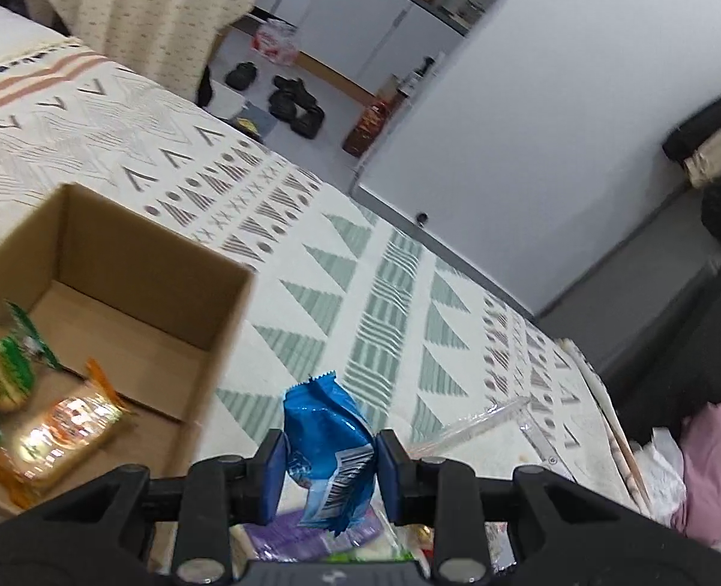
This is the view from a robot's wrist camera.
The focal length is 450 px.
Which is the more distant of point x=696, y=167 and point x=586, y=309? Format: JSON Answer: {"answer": "point x=586, y=309"}
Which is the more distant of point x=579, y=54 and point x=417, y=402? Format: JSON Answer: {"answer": "point x=579, y=54"}
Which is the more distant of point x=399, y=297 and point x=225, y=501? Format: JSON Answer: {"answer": "point x=399, y=297"}
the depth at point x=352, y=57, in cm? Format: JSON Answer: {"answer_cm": 236.6}
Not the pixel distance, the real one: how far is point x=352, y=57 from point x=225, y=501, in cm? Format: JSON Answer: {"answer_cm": 269.8}
